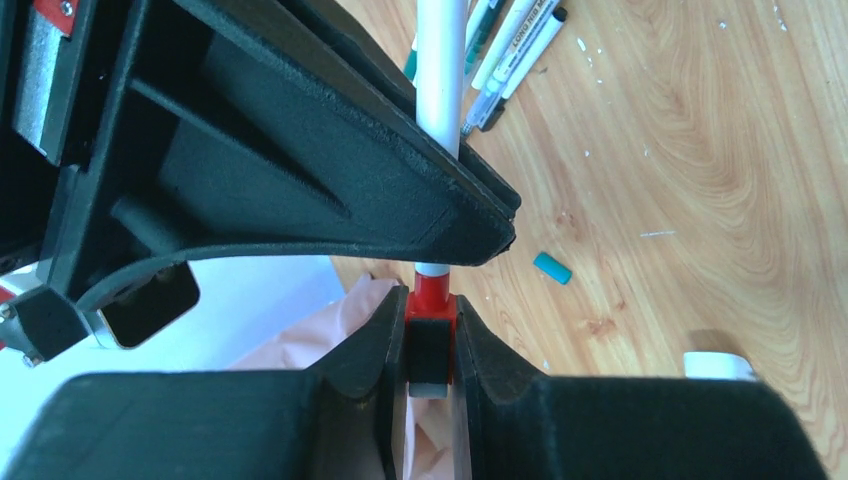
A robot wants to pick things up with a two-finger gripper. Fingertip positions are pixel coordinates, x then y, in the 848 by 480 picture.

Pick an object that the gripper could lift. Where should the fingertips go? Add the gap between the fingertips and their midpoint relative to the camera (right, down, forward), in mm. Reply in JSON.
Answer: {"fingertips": [[548, 279], [562, 252]], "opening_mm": 31, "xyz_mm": [101, 18, 351]}

